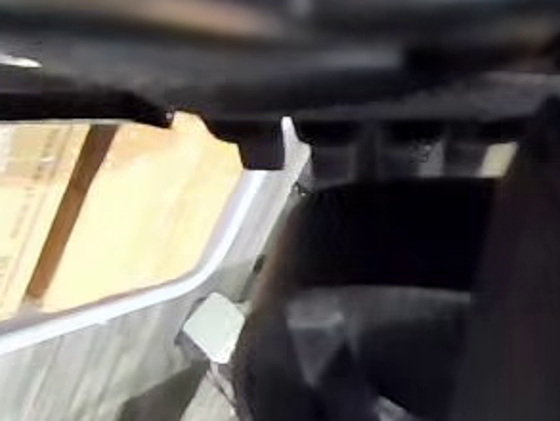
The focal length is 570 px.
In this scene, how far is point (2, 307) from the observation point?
406 millimetres

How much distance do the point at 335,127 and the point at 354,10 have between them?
0.062m

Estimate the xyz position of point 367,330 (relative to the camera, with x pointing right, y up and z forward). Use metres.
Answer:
(0.019, -0.026, 0.123)

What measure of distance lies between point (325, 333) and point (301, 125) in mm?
47

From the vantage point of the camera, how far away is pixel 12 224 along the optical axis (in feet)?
1.203

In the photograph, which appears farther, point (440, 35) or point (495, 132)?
point (495, 132)

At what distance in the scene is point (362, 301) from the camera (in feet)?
0.357

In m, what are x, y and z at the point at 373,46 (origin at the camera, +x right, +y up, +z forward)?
(0.009, 0.015, 0.052)

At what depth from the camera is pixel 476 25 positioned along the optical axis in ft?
0.155

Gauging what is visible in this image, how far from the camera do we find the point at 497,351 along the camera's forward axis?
0.060 metres

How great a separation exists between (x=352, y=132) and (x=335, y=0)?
0.064 metres

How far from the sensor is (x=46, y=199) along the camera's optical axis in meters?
0.372

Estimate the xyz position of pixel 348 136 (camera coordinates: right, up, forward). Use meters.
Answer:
(0.014, 0.015, 0.111)

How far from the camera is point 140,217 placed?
43.7cm

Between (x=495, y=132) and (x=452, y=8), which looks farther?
(x=495, y=132)

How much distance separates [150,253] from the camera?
0.475m

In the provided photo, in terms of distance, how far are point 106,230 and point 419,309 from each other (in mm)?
343

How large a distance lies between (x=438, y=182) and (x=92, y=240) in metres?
0.354

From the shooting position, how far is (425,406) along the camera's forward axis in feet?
0.420

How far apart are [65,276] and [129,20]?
39.9 centimetres
